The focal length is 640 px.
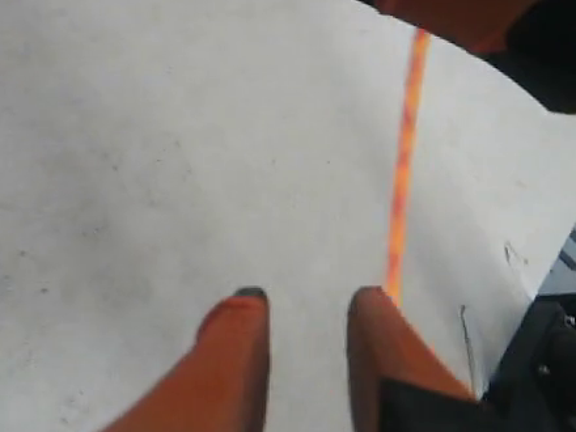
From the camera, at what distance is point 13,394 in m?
0.236

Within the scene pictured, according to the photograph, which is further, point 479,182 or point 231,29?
point 479,182

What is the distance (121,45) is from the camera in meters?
0.297

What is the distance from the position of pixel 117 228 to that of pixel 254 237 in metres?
0.076

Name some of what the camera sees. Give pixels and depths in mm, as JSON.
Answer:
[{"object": "stick", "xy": [406, 144], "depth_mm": 435}]

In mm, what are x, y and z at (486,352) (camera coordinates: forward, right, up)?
(440, 133, -91)

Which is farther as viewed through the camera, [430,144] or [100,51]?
[430,144]

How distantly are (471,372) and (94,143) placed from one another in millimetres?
283

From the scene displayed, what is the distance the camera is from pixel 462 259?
0.447 m

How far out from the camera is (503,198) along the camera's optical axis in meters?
0.502

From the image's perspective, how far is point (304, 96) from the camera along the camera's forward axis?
0.378 meters

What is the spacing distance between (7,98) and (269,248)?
14.2 centimetres

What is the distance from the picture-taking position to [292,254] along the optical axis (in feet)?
1.128

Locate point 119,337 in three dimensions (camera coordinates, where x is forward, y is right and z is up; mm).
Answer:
(268, -68, -48)

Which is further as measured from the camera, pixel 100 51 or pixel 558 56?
pixel 100 51

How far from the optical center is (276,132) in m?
0.356

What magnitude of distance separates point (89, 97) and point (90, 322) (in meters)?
0.095

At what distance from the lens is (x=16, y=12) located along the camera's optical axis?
26.5cm
